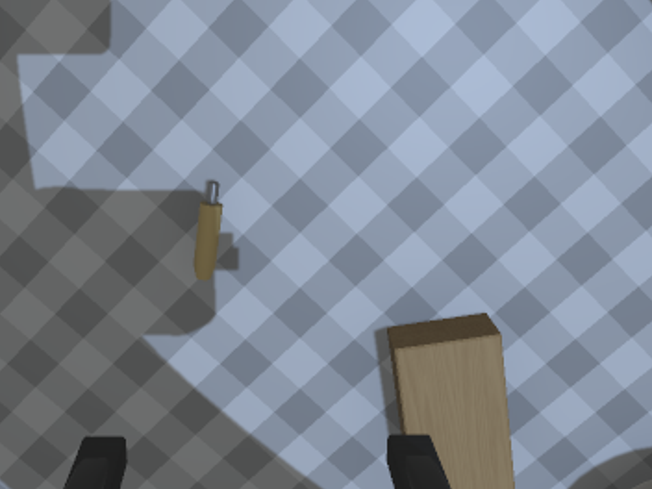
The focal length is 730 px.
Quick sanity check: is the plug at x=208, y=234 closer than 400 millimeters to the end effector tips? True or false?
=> true
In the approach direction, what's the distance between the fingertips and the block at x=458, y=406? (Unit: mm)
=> 175 millimeters
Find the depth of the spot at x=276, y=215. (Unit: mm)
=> 368 millimeters
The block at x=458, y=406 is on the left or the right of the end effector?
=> right
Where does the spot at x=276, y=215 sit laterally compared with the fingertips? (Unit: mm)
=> 10 millimeters to the right
